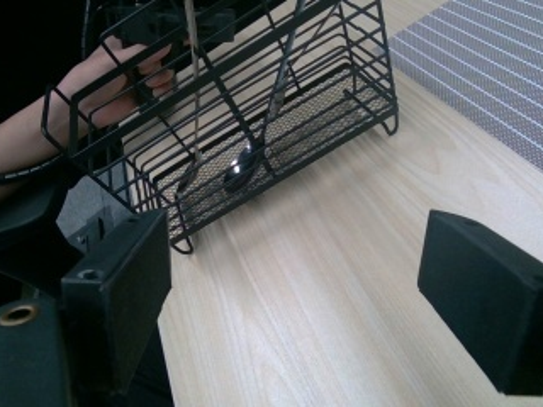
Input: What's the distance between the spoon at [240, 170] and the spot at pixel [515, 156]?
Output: 19.0 centimeters
